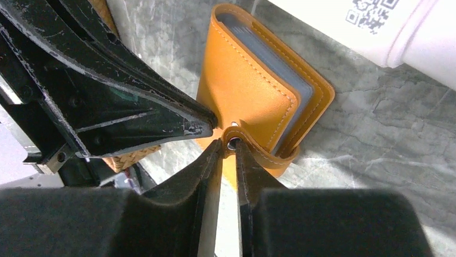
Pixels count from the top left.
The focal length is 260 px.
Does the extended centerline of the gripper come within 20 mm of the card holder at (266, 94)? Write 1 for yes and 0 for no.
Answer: 0
